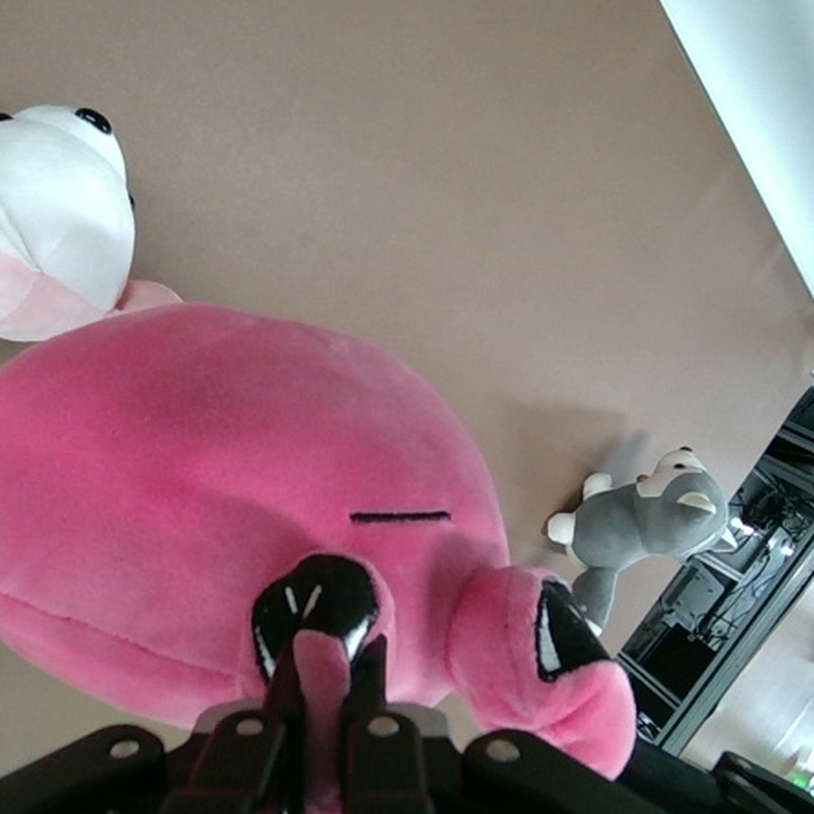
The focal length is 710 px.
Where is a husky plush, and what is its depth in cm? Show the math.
Position in the image: (671, 514)
Opposite edges: (576, 563), (713, 481)
Span in the image = √((713 − 576)² + (563 − 481)²) = 160 px
True span ≈ 19.6 cm
Depth = focal length × true span ÷ span in the image = 710 × 19.6 ÷ 160 = 87.0 cm
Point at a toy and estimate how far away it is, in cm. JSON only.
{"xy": [2, 230], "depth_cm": 28.4}
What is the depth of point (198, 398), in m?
0.188
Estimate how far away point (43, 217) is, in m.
0.291
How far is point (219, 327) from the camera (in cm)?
20.7
